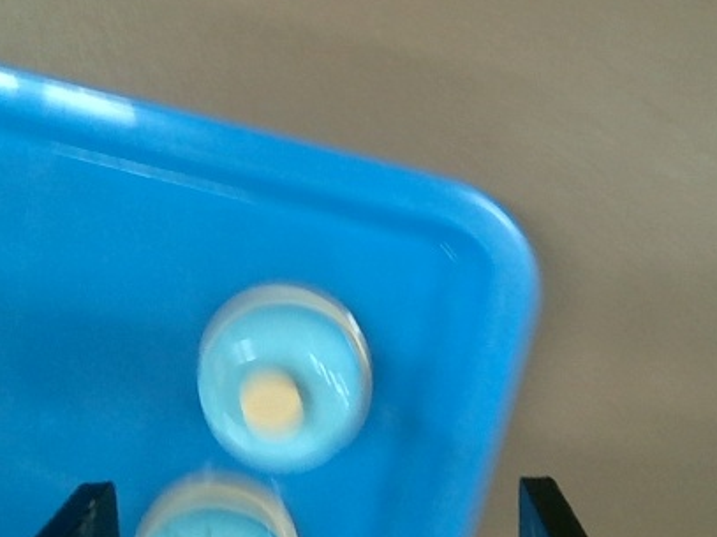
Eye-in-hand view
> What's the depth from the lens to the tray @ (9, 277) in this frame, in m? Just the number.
0.267
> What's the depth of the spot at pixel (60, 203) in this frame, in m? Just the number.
0.261
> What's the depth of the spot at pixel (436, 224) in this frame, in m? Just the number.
0.229
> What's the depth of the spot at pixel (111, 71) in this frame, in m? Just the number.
0.255
